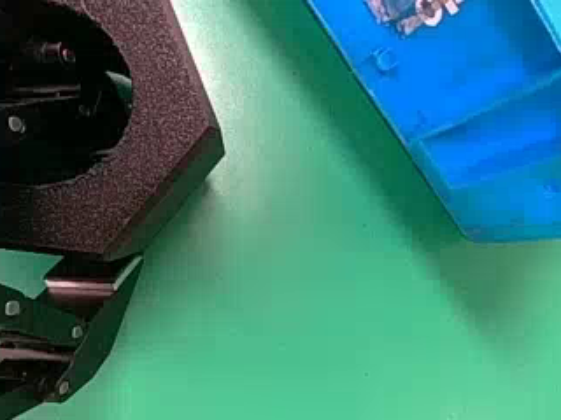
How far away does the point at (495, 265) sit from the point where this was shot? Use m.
About 0.236 m

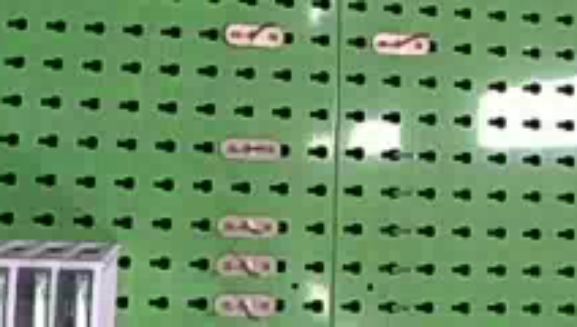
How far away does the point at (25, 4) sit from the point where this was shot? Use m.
About 0.717 m

